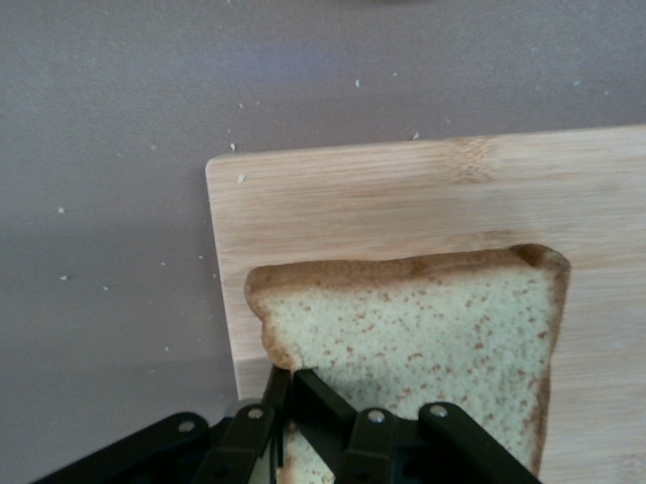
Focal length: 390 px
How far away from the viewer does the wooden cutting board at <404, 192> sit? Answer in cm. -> 15.1 centimeters
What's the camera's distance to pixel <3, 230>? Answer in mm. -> 164 millimeters
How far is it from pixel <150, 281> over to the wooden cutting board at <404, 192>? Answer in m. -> 0.115 meters
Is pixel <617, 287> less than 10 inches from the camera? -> yep
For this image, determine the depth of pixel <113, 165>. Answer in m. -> 0.159 meters
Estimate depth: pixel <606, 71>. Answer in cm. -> 15.5 centimeters
